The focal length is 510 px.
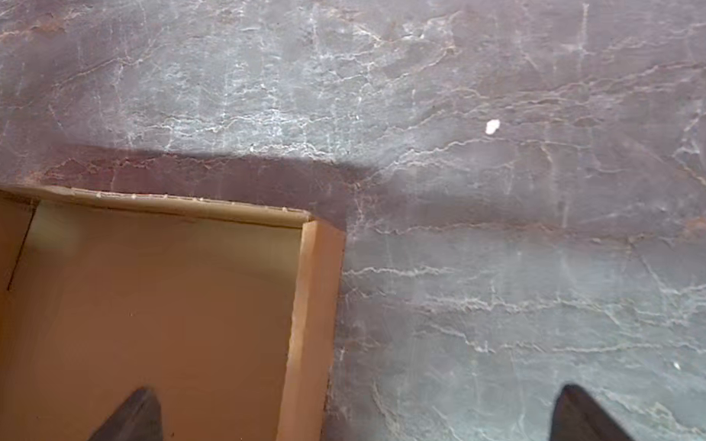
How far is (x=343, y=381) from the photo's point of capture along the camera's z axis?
244 millimetres

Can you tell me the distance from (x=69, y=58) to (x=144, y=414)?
0.298 m

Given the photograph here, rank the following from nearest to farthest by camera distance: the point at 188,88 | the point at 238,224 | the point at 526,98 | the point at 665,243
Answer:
the point at 665,243, the point at 526,98, the point at 238,224, the point at 188,88

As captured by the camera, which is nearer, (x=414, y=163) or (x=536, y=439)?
(x=536, y=439)

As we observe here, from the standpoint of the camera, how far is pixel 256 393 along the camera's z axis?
0.254m

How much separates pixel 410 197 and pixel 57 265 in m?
0.202

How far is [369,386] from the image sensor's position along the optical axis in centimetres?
24.1

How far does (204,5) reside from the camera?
0.295 m

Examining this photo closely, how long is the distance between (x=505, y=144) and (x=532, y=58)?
4.2 cm

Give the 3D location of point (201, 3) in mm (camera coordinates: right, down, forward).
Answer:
(-92, -124, 296)

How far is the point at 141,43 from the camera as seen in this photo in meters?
0.305

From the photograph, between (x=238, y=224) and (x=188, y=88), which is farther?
(x=188, y=88)

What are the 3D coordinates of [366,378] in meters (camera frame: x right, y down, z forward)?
(0.006, 0.062, 0.242)

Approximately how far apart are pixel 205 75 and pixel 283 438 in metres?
0.184

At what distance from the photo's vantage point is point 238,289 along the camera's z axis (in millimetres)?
264

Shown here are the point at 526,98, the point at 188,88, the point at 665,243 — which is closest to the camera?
the point at 665,243

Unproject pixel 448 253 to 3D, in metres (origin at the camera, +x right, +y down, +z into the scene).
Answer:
(0.043, 0.012, 0.238)

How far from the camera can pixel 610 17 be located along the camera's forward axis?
228mm

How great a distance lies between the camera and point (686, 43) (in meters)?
0.218

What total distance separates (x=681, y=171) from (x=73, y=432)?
30.8 cm

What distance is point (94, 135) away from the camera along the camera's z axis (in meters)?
0.305

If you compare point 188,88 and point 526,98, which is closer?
point 526,98
